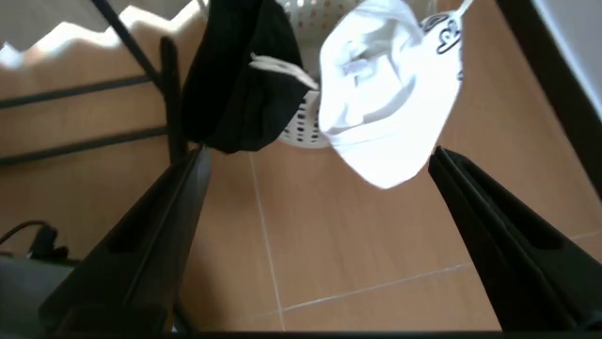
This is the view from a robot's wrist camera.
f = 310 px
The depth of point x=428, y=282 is 0.675 m.
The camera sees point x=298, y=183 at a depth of 0.744 m.
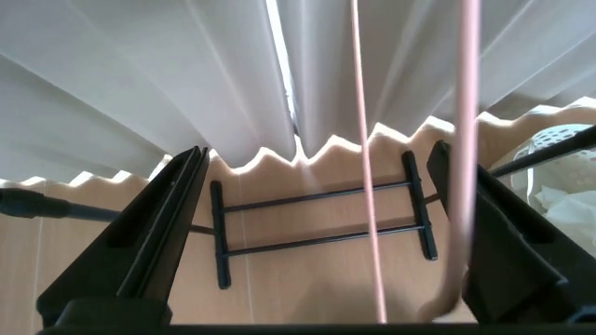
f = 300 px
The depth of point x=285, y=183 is 1.202 m.
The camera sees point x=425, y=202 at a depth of 1.041 m.
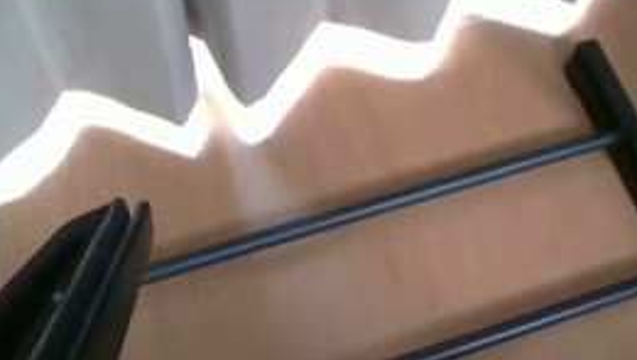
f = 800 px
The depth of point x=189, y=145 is 0.878 m.
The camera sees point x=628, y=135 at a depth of 0.841 m.
